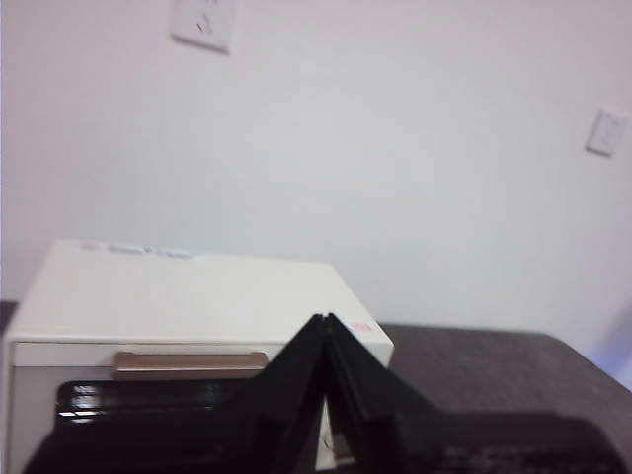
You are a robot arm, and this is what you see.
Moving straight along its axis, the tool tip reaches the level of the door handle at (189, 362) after 23.1 cm.
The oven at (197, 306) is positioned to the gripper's left.
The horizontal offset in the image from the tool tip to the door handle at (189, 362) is 12.1 cm to the left.
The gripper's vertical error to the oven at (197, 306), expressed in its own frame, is 15.7 cm down.
